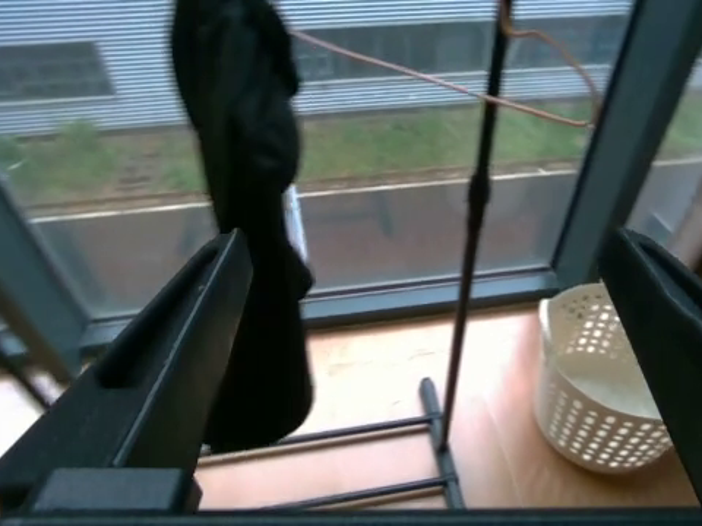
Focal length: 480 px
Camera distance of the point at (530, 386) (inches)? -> 52.5 inches.
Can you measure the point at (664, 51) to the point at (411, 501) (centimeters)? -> 116.7 centimeters.
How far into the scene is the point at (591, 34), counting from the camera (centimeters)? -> 107.2 centimeters.
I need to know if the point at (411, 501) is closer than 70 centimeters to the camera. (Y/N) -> N.
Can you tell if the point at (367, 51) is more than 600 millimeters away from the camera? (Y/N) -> Y.
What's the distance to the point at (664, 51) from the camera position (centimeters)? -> 95.5 centimeters.
